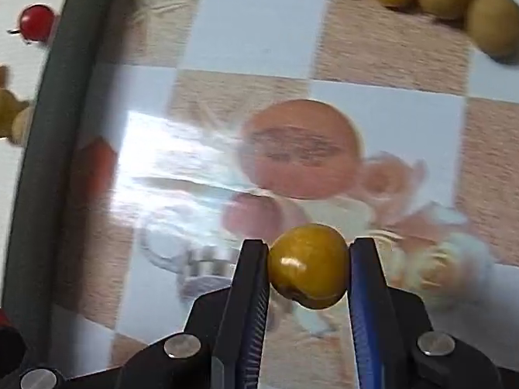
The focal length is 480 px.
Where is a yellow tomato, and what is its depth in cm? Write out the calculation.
Pixel: (307, 266)
Edges: (308, 224), (308, 308)
Apparent size = 308 - 224 = 84 px
True size ~ 2.1 cm
Distance = focal length * true size / apparent size = 480 * 2.1 / 84 = 12.0 cm
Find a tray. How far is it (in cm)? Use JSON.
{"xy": [62, 87], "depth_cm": 21.3}
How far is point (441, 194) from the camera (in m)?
0.174
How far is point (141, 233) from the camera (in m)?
0.201
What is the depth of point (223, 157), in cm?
20.1
